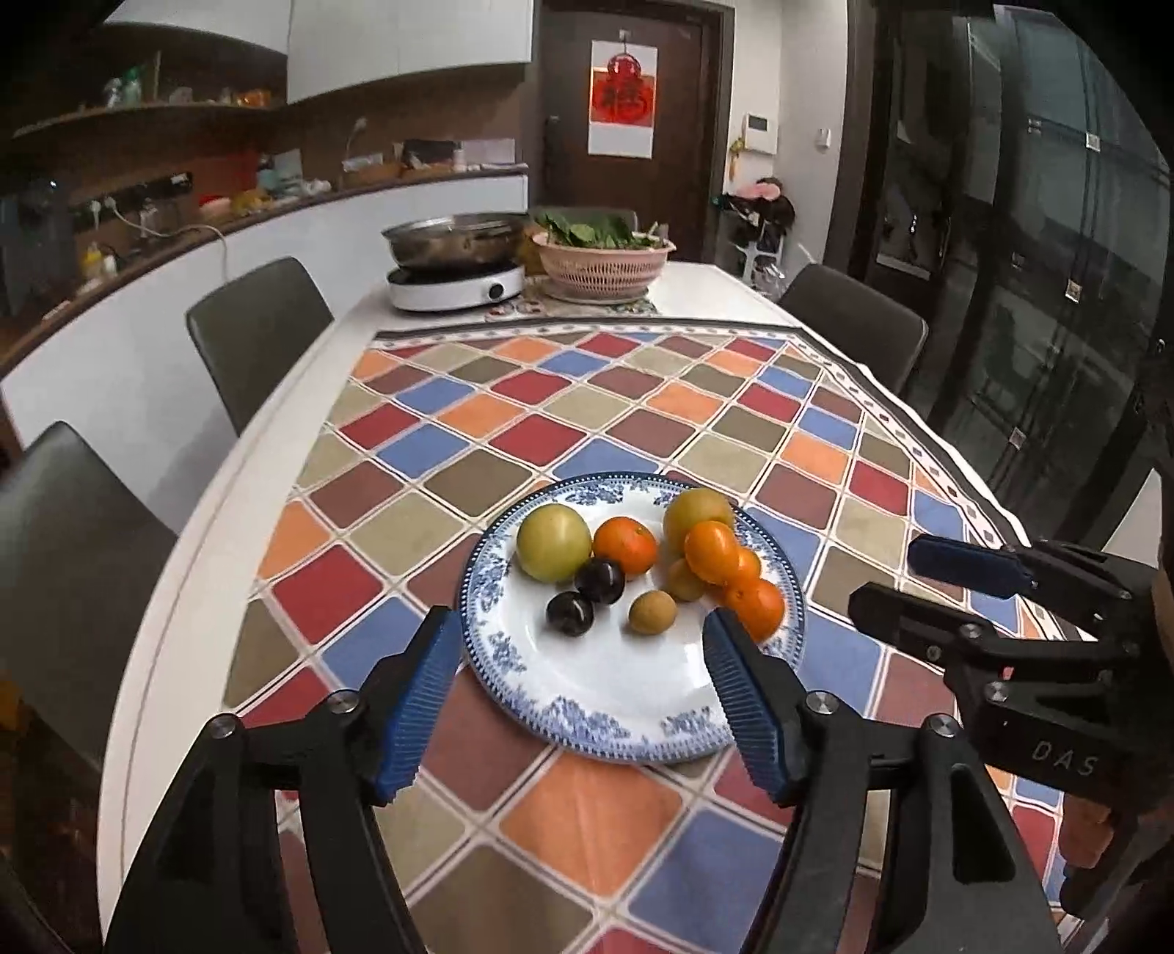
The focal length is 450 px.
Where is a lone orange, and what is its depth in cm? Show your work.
Location: (622, 544)
Edges: (598, 527), (653, 565)
Apparent size = √((653 − 598)² + (565 − 527)²) = 67 px
Physical size ≈ 4.2 cm
Distance from the camera = focal length × physical size / apparent size = 450 × 4.2 / 67 = 28.2 cm
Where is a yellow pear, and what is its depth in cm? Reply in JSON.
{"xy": [697, 511], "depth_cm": 28.2}
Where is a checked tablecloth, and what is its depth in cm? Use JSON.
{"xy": [588, 806], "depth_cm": 18.5}
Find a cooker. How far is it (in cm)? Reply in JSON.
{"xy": [456, 284], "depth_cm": 63.1}
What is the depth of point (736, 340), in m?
0.633
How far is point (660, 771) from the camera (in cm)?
20.0
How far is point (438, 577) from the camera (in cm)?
29.1
